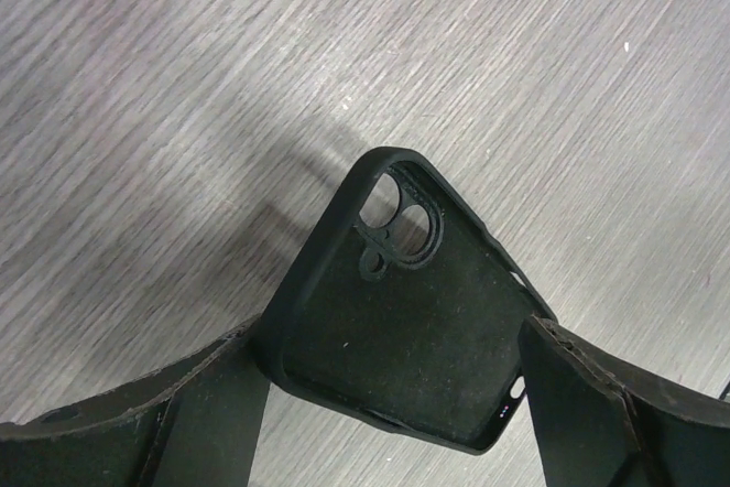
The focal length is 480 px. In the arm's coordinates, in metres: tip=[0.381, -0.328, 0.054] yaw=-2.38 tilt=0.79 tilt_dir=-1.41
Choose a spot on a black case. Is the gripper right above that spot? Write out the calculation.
Black case: at (404, 320)
Where the gripper would land: (399, 321)
Offset right in the picture ≈ 0.002 m
Offset up in the picture ≈ -0.001 m
Picture right, in the arm's axes = (cos(yaw), sin(yaw)) = (cos(-2.38), sin(-2.38)) = (-0.724, -0.690)
Picture up, in the arm's axes = (-sin(yaw), cos(yaw)) = (0.690, -0.724)
Move = offset right * picture right + offset up * picture up = 0.002 * (-0.724, -0.690) + (-0.001) * (0.690, -0.724) = (-0.002, -0.001) m
Goal = tip + move = (0.381, -0.328) + (-0.002, -0.001) = (0.379, -0.329) m
Distance to move = sqrt((-0.002)^2 + (-0.001)^2) = 0.002 m
Lined up (within 0.02 m)? 0.002 < 0.02, so yes
